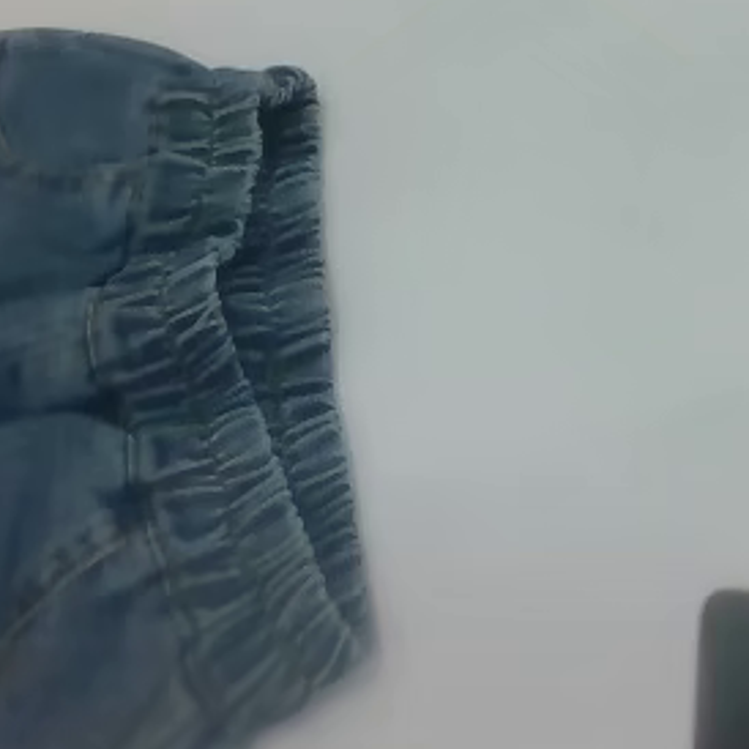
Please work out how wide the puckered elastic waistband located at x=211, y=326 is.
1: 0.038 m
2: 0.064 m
2
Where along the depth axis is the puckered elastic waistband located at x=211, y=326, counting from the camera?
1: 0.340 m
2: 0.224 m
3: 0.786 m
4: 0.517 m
4
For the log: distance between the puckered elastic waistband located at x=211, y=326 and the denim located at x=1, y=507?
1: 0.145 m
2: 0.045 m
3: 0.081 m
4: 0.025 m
3
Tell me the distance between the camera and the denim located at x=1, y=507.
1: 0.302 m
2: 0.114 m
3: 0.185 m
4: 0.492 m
4
